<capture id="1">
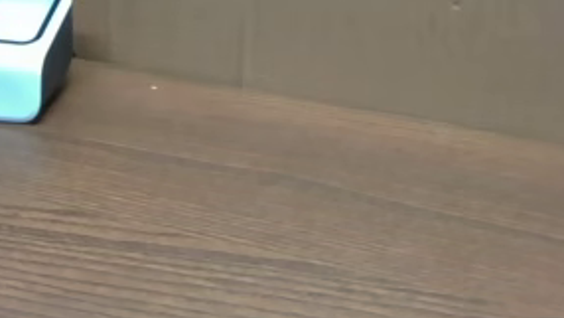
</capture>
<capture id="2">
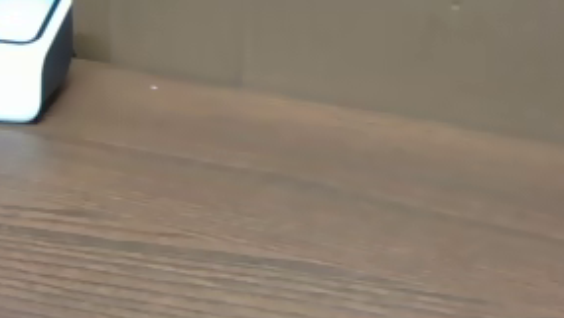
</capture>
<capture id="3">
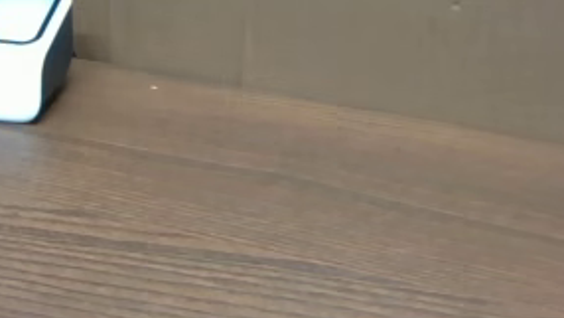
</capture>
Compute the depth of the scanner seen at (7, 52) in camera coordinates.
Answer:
523 millimetres.
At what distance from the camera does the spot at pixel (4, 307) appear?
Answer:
358 millimetres.
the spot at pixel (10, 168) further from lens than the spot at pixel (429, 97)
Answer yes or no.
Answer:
No.
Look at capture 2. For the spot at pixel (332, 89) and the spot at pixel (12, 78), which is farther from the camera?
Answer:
The spot at pixel (332, 89).
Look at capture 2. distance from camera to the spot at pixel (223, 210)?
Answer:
465 millimetres.
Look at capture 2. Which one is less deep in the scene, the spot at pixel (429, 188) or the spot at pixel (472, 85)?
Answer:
The spot at pixel (429, 188).
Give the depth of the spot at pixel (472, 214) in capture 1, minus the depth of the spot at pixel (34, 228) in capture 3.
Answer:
73 millimetres.
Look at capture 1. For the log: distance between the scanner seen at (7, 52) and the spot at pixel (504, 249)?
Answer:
420 millimetres.
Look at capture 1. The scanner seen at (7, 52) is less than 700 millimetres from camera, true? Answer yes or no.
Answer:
Yes.
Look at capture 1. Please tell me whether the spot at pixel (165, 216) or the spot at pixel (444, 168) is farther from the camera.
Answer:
The spot at pixel (444, 168).
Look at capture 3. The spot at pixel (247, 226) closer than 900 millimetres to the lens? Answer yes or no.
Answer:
Yes.
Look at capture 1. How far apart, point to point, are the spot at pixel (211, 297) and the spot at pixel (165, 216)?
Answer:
88 millimetres.
